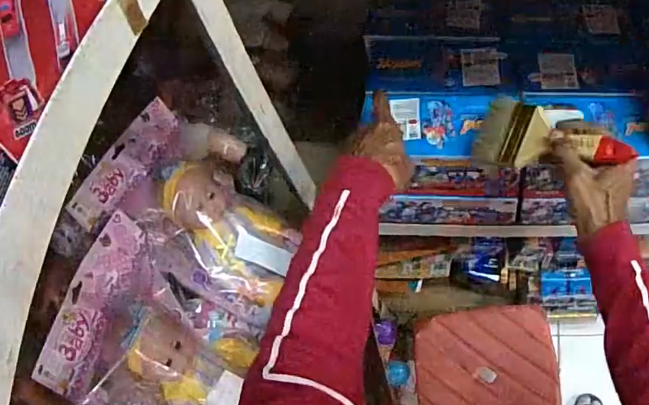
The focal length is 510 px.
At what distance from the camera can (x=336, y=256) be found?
1.423 feet

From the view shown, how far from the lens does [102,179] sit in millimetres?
645

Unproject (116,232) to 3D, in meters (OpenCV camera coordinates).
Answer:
(-0.262, 0.042, 0.598)

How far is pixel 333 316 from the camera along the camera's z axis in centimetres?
41.3

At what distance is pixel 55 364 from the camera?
1.645ft

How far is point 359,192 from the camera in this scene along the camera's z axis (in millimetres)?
462

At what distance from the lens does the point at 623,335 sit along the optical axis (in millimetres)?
383

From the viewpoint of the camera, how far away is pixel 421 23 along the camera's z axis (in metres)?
0.720

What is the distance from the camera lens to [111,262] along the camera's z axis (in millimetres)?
592

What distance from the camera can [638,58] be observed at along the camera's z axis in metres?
0.587
